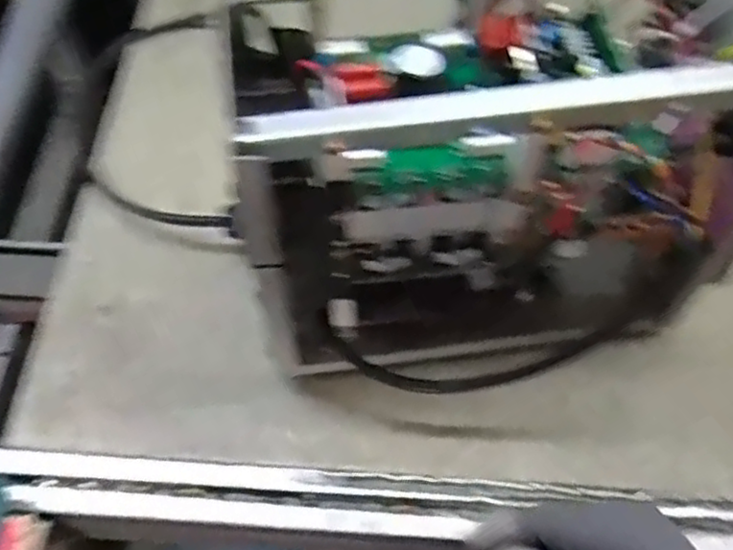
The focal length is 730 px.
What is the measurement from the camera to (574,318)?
0.52 m

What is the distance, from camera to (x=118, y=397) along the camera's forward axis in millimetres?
527

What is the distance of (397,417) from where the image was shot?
0.51m

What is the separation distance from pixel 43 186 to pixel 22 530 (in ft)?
1.85

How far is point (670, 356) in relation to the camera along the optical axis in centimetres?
53.3

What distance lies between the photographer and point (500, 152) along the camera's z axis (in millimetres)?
381

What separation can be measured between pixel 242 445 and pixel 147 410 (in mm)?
76

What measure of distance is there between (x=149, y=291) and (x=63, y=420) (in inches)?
4.41

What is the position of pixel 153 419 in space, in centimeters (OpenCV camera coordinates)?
(-15.3, 10.4, 51.5)

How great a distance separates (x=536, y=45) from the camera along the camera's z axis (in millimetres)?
409

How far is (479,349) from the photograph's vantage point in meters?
0.52

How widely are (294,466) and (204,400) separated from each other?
0.08m

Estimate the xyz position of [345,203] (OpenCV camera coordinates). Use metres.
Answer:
(-0.012, -0.037, 0.382)

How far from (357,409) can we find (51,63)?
27.00 inches

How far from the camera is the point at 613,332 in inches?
20.52

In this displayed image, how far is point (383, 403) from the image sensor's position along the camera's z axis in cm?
51.0

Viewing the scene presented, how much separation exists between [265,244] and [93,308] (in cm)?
24.6

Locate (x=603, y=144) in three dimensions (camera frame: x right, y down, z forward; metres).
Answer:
(0.117, -0.065, 0.365)
